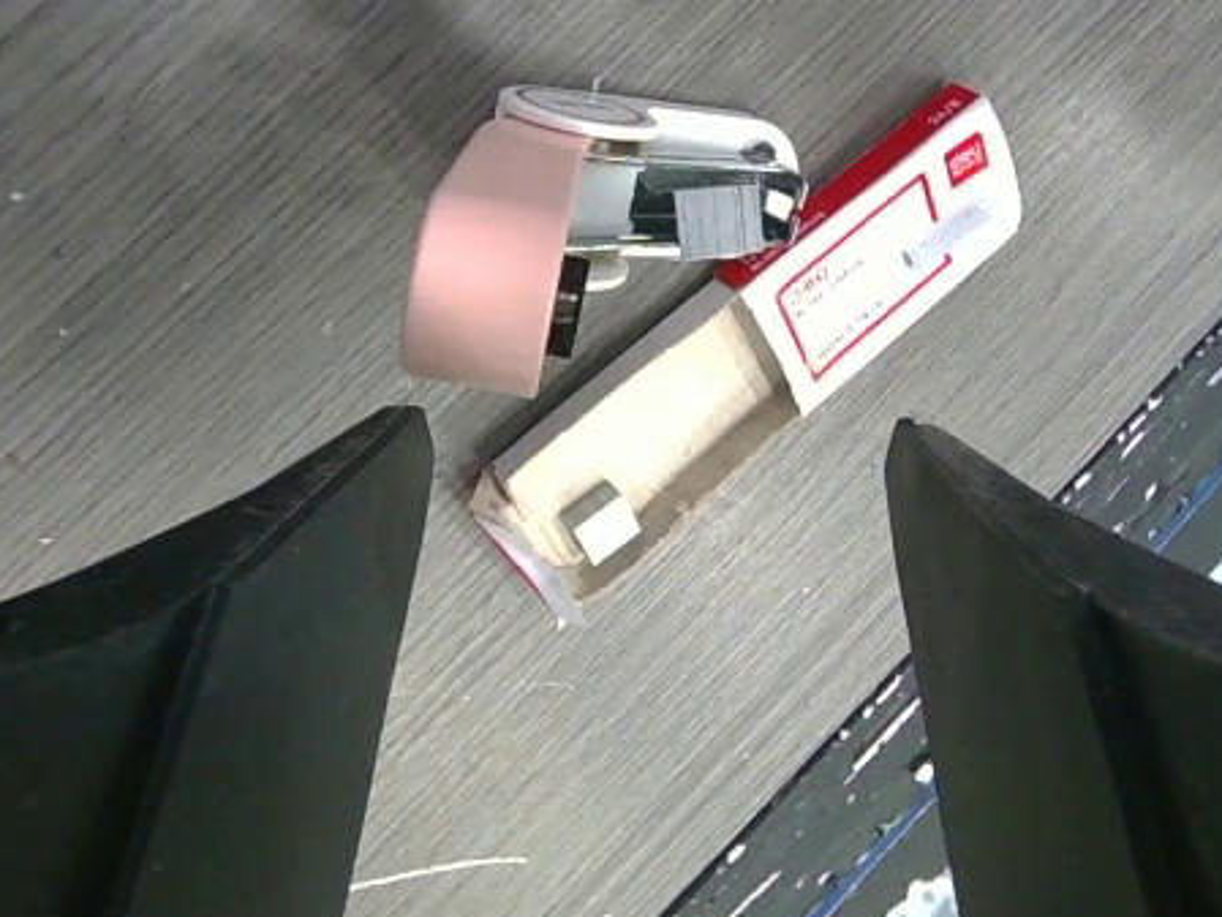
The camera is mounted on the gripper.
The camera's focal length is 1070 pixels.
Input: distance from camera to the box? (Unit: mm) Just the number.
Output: 219
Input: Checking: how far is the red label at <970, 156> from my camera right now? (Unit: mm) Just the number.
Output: 224
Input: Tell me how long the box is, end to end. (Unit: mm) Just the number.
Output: 132
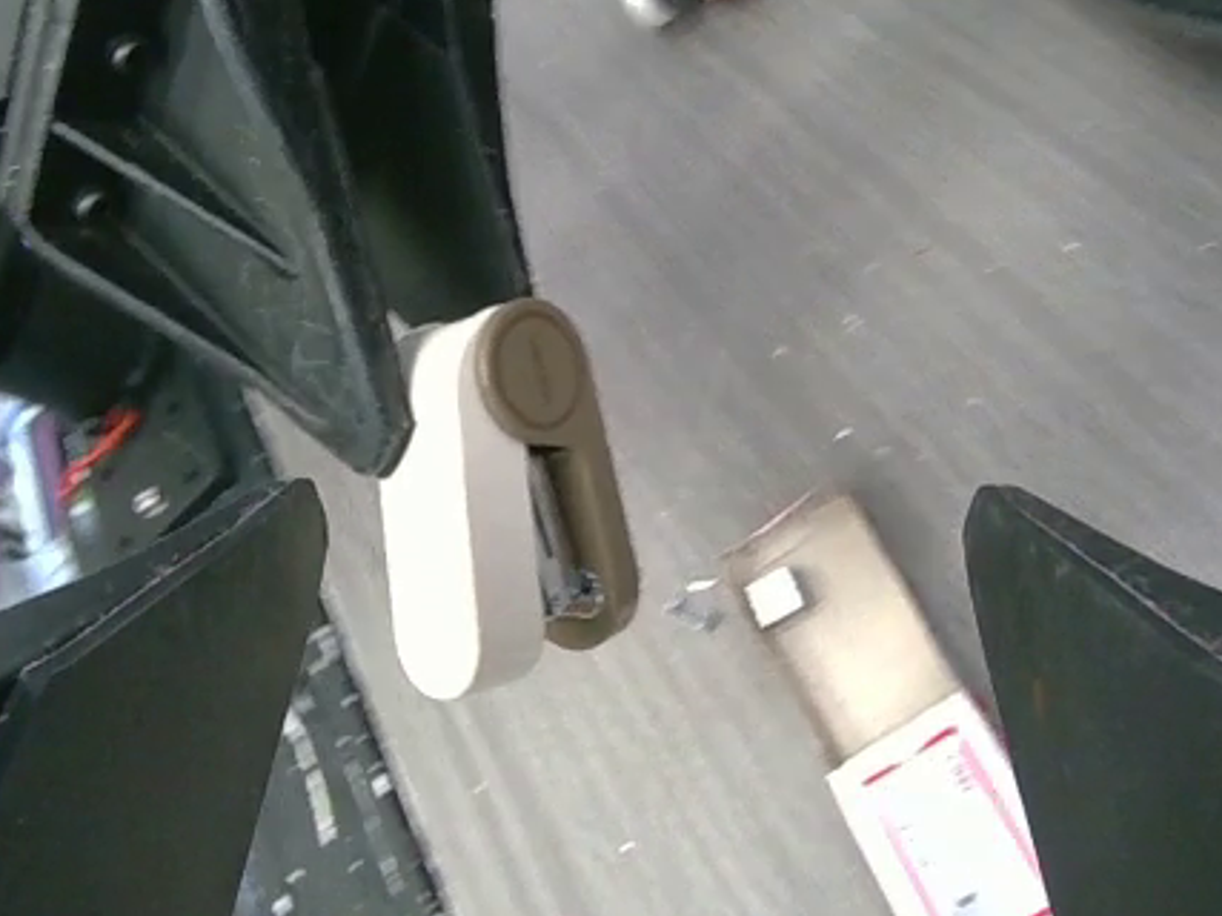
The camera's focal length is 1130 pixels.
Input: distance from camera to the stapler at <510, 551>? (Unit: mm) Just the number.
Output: 189
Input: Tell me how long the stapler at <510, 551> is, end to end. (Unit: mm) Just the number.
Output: 60
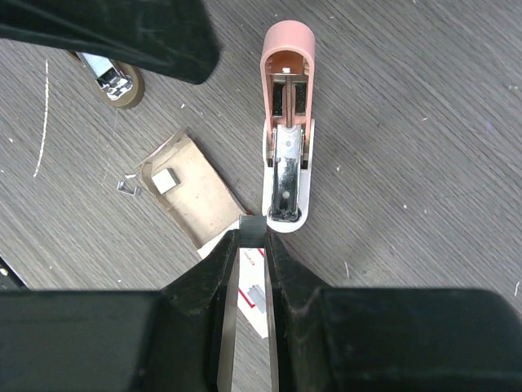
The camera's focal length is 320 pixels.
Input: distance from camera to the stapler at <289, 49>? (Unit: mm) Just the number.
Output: 122
